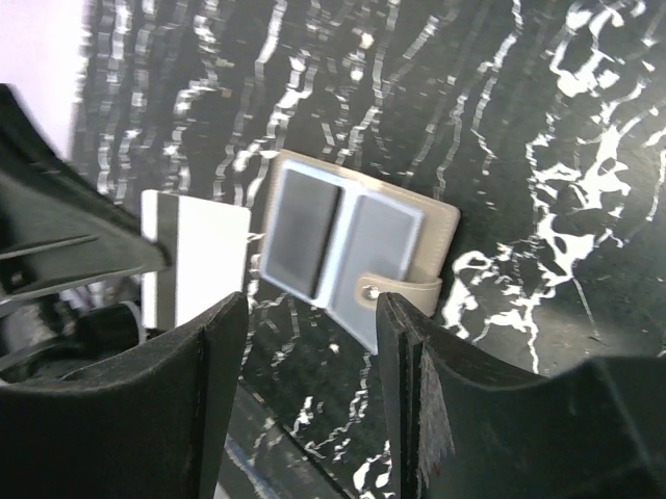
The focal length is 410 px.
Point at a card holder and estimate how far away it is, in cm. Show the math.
Position in the image: (350, 236)
Opposite edges: (329, 314), (372, 178)
Size in pixels = √((372 − 329)² + (314 − 178)²) = 143 px
Physical size ≈ 10.0 cm
Distance from the camera = focal length × physical size / size in pixels = 410 × 10.0 / 143 = 28.7 cm
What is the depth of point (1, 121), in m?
0.194
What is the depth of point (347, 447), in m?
0.311
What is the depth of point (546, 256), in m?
0.216
